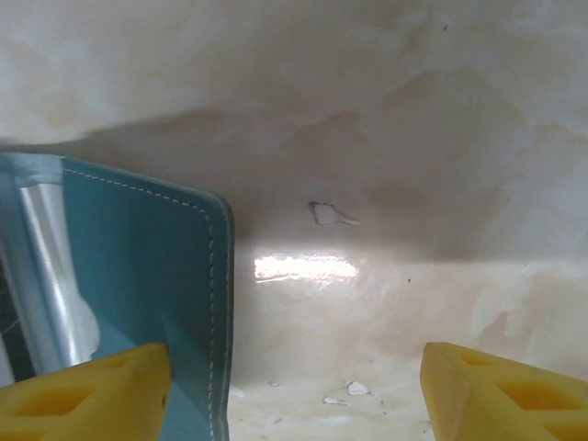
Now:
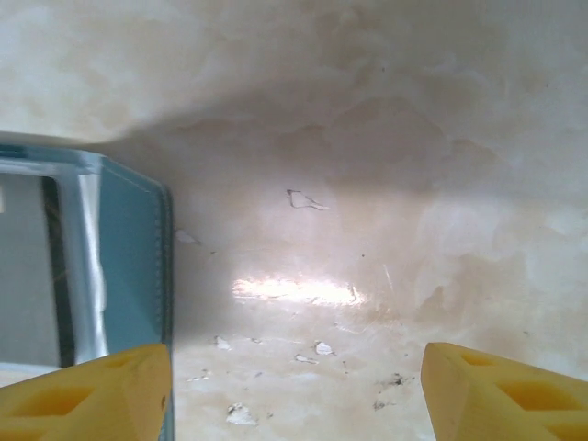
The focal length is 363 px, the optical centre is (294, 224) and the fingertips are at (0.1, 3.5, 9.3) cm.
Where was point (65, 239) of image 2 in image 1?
[9, 277]
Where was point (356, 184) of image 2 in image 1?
[402, 190]
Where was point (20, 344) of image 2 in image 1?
out of view
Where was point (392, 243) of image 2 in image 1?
[447, 263]
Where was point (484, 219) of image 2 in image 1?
[568, 227]
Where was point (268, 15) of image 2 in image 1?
out of view
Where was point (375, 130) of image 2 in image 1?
[431, 116]
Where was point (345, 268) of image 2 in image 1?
[386, 296]
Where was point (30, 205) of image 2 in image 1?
out of view
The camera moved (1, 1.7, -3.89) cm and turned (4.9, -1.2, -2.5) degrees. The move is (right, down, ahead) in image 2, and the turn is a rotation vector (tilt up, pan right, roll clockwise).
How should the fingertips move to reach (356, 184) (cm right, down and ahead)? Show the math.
Match in image 1: (402, 190)
Lens distortion: small
Corrected for the turn = (402, 190) rotated by (-4.9, 1.2, 2.5) degrees = (411, 226)
Parallax in x = 411 - 356 = 55 px
Pixels from centre = 411 - 294 = 117 px
Depth = (focal length · move right - pixels from centre · move ahead) / parallax = (363 · 1 - 117 · (-3.89)) / 55 = (363 - (-455.13)) / 55 = 818.13 / 55 = 14.9 cm
Right of the camera = (x - centre x) · depth / focal length = (356 - 294) · 14.9 / 363 = 2.5 cm
Down from the camera = (y - centre y) · depth / focal length = (184 - 224) · 14.9 / 363 = -1.6 cm
From the fingertips = (right, down, depth) - fingertips = (2.5, -1.6, 14.9) - (0.1, 3.5, 9.3) = (2.4, -5.1, 5.6) cm
Between the fingers? no
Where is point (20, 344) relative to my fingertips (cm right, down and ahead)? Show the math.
Match in image 1: out of view, so can't triangulate
Estimated depth ≈ 15.9 cm
Right of the camera ≈ -12.2 cm
Down from the camera ≈ 5.3 cm
From the fingertips = (right, down, depth) - fingertips = (-12.2, 5.3, 15.9) - (0.1, 3.5, 9.3) = (-12.3, 1.8, 6.6) cm
Between the fingers? no
